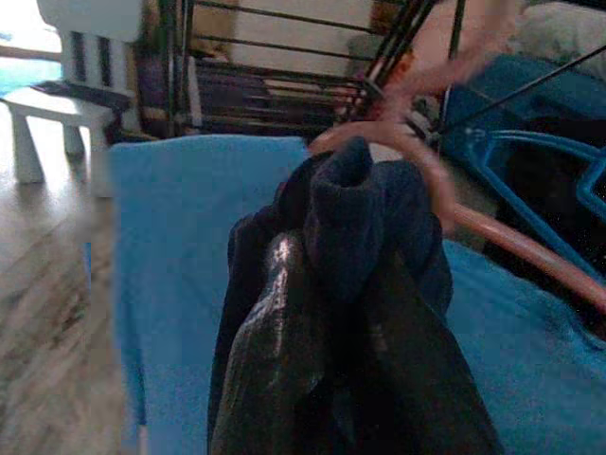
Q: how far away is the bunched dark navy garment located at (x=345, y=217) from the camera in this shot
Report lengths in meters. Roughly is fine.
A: 0.06 meters
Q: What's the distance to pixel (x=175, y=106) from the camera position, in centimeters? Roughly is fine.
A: 66 centimeters
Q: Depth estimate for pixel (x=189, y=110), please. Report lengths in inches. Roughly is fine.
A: 26 inches
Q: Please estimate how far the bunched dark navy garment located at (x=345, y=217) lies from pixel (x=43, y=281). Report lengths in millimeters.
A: 1050 millimeters
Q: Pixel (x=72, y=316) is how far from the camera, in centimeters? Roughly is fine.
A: 85 centimeters
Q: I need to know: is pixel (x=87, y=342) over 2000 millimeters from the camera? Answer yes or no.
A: No
